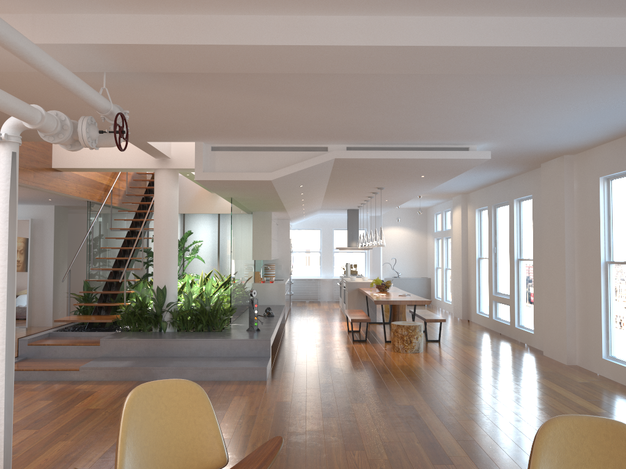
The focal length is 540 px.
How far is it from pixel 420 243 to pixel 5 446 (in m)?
13.3

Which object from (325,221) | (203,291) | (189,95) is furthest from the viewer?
(325,221)

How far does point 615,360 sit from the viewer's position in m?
6.16

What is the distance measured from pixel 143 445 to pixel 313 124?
11.5 feet

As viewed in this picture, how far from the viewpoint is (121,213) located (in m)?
10.4

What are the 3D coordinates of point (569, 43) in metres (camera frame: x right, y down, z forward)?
(1.48, -1.10, 3.12)

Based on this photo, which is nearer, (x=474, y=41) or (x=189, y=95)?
(x=474, y=41)

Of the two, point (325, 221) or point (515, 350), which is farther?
point (325, 221)

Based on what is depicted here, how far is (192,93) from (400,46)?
1.89 metres

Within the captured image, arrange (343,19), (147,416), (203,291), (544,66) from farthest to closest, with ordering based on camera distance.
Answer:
(203,291)
(544,66)
(343,19)
(147,416)

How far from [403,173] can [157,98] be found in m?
3.92

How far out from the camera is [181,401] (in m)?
2.92

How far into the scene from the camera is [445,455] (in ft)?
12.6

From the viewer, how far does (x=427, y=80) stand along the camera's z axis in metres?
4.00

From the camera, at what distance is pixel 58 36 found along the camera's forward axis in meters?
3.09

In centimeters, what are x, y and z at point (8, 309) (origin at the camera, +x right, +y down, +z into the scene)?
(-190, 47, 339)

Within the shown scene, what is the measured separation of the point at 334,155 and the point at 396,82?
7.36ft

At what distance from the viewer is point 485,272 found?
10.8 meters

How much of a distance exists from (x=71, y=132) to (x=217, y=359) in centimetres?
367

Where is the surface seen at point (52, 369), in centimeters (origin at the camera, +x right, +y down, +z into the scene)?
(-290, 151, 604)

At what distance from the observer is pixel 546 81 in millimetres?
4012

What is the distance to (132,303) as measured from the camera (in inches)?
317
